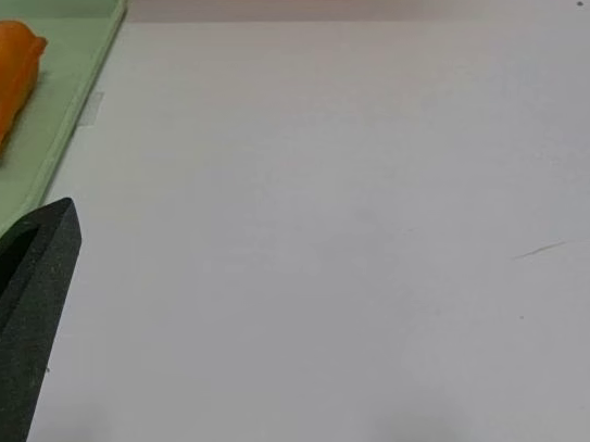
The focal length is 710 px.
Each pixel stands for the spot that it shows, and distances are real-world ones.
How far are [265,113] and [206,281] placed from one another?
4.34 inches

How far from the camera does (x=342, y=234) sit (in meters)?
0.271

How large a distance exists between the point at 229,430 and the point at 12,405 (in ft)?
0.409

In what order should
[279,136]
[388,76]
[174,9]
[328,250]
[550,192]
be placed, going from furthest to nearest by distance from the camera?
[174,9] > [388,76] > [279,136] > [550,192] > [328,250]

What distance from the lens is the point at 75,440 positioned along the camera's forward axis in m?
0.204

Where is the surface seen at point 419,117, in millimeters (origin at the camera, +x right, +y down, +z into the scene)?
(58, -48, 330)

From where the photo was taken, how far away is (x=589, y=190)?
29.1cm

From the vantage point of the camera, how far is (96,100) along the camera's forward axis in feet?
1.123

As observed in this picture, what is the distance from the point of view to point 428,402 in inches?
8.42

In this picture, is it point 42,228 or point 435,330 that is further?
point 435,330

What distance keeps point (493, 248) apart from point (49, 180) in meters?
0.181

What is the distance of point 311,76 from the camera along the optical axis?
0.359 meters

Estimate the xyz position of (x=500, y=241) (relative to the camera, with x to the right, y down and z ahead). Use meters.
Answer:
(0.078, 0.008, 0.268)

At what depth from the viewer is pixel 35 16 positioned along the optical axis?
1.339 ft

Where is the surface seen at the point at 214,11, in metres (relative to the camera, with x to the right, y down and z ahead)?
(-0.047, -0.122, 0.416)

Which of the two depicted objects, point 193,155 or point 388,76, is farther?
point 388,76

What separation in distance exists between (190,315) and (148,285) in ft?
0.072

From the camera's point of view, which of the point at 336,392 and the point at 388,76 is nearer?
the point at 336,392

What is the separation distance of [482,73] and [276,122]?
4.43 inches

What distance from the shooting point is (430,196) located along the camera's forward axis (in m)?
0.288

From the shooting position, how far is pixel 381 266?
0.258m

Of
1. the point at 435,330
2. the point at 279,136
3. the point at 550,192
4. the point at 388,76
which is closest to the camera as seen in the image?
the point at 435,330

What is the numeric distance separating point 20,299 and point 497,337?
177 millimetres
